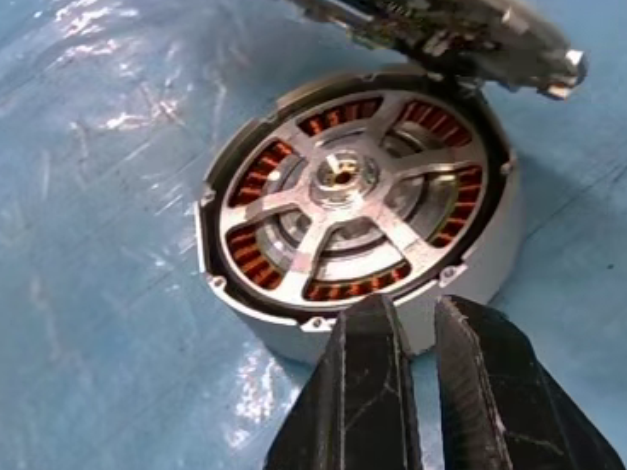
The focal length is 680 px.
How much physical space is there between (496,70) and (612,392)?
0.273 feet

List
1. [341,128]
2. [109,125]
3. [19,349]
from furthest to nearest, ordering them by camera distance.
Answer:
1. [109,125]
2. [19,349]
3. [341,128]

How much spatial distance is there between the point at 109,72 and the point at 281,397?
205mm

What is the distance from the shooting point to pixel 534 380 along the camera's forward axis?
7.4cm

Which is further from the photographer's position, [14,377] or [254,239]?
[14,377]

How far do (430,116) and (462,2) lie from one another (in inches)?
2.35

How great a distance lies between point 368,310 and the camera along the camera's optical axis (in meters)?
0.090

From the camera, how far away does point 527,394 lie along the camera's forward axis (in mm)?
72

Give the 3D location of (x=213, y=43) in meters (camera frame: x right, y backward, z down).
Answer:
(-0.045, -0.312, -0.088)

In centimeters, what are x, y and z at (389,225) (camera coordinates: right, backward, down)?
(2.0, -17.4, -0.2)

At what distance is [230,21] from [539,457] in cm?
28.9

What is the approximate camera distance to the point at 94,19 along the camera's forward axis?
1.200 ft

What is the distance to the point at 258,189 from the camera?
7.87 inches

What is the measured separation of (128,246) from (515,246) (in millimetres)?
143

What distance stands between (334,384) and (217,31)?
271 millimetres

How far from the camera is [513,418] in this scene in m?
0.068

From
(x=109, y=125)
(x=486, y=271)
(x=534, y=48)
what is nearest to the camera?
(x=534, y=48)

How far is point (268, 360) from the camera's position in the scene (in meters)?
0.201

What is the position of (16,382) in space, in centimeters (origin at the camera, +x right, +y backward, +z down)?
(-10.1, -23.2, 5.0)

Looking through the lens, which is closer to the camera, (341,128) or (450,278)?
(450,278)

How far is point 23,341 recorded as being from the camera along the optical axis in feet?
0.797

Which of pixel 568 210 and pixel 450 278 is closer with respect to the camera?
pixel 450 278

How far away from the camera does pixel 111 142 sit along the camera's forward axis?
0.293 m
